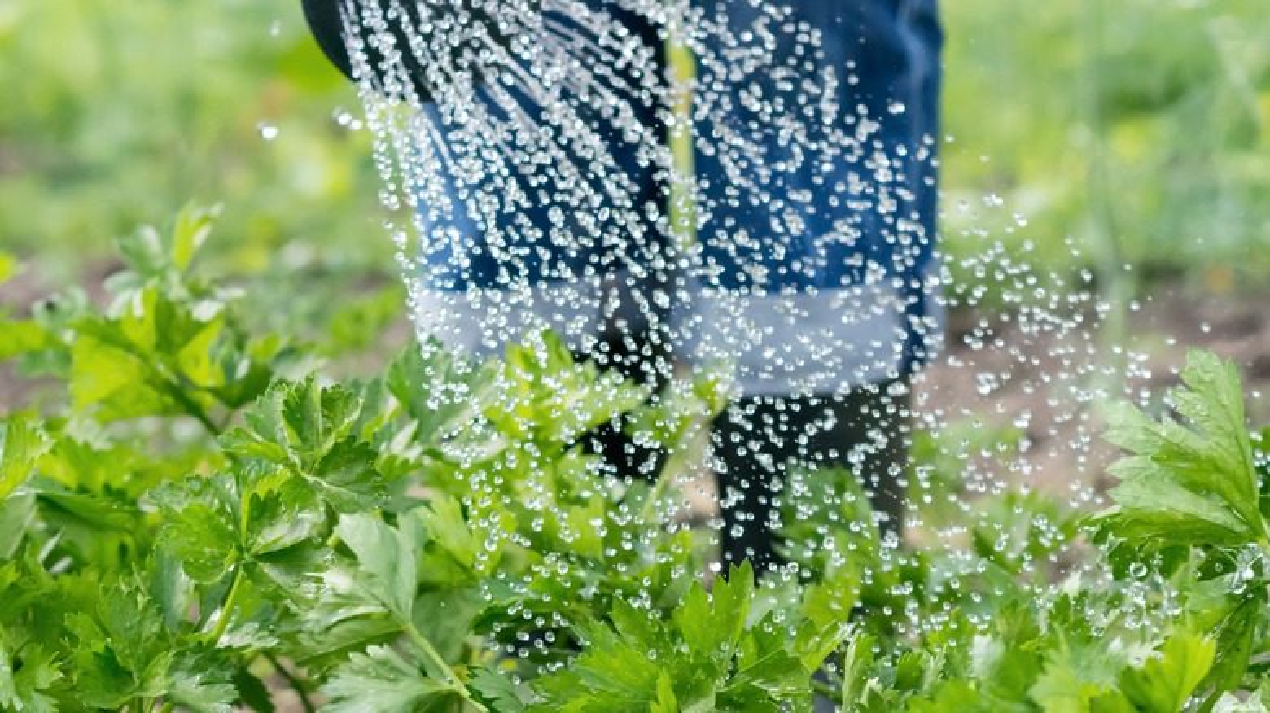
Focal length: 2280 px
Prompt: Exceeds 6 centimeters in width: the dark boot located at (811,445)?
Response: Yep

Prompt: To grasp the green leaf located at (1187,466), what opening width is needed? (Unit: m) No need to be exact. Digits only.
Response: 0.09

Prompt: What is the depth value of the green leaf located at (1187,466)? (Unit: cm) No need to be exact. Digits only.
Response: 111

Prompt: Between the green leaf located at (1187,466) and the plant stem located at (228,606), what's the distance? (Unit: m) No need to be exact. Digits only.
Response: 0.48

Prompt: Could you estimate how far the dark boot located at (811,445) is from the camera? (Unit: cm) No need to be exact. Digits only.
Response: 145

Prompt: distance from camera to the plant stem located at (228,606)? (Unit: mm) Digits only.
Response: 1127

